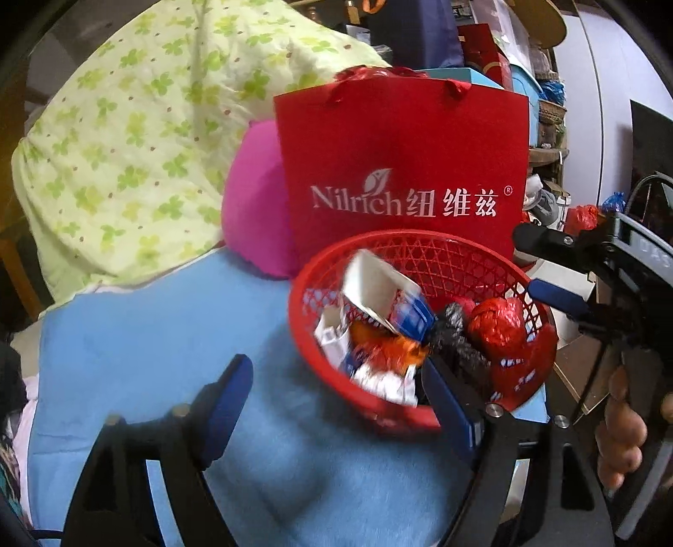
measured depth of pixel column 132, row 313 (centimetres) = 48.5
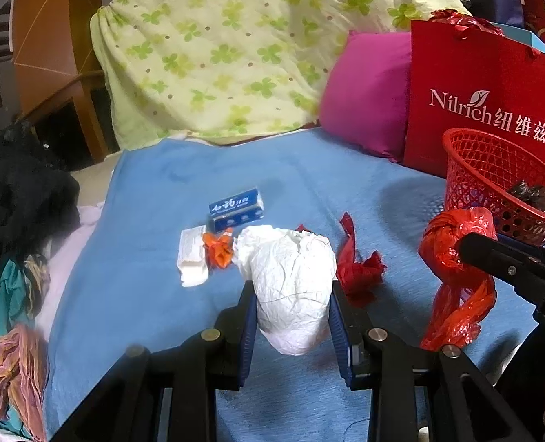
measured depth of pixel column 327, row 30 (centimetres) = 69.8
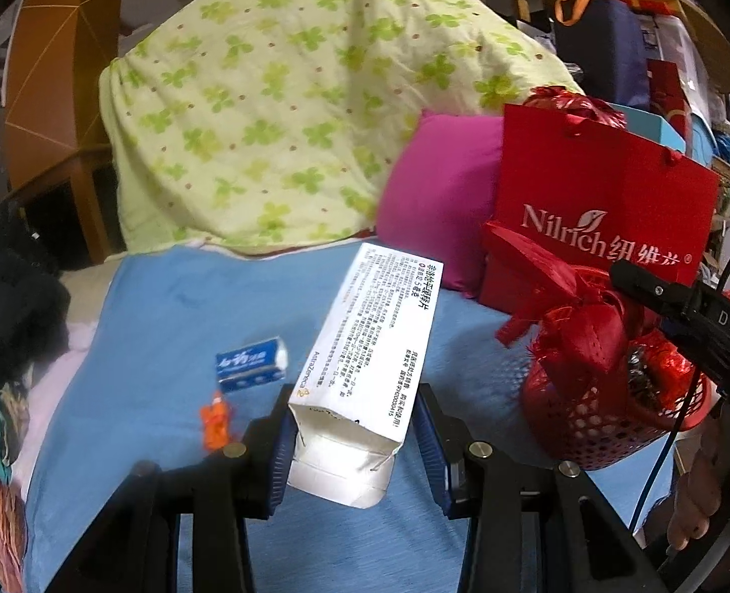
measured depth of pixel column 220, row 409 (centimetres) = 30.7
